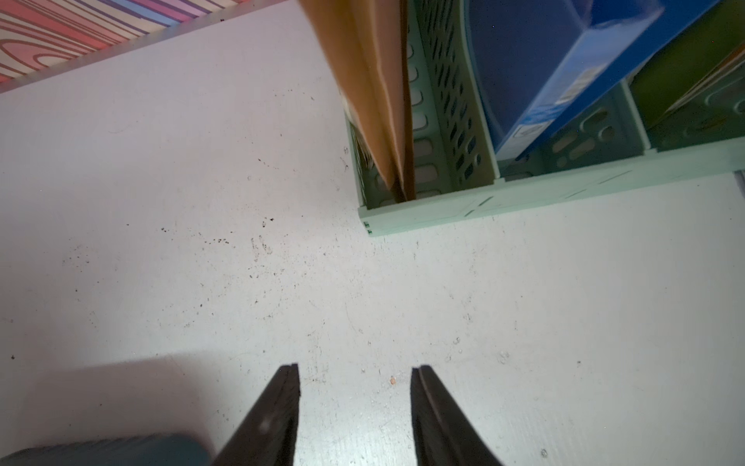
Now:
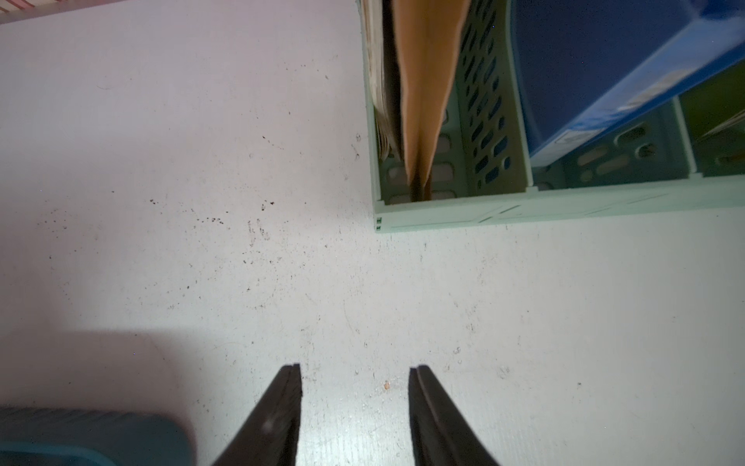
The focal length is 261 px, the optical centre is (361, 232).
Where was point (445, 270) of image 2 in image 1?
[438, 265]
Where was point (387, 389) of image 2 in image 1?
[393, 384]
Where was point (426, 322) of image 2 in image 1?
[425, 316]
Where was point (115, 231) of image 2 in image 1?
[131, 260]
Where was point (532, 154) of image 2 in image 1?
[497, 149]
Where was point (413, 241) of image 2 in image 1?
[405, 241]
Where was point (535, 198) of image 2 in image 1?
[504, 188]
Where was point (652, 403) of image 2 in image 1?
[653, 374]
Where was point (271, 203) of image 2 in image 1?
[271, 219]
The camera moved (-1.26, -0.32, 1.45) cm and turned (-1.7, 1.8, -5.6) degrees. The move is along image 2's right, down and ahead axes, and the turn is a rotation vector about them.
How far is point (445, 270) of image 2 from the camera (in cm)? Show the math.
Same point in image 1: (438, 265)
Lens distortion: small
With the camera's turn undone = (438, 265) rotated by (1.7, -1.8, 5.6) degrees = (426, 264)
Parallax in x = 426 - 445 = -19 px
Pixels from centre = 426 - 361 = 65 px
Depth = (focal length * move right - pixels from centre * move ahead) / parallax = (261 * (-1.26) - 65 * 1.45) / (-19) = (-328.86 - 94.25) / (-19) = -423.11 / (-19) = 22.3 cm
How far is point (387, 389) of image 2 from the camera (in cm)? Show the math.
Same point in image 1: (393, 384)
Lens distortion: small, but non-square pixels can throw off triangulation
Depth: about 21.7 cm
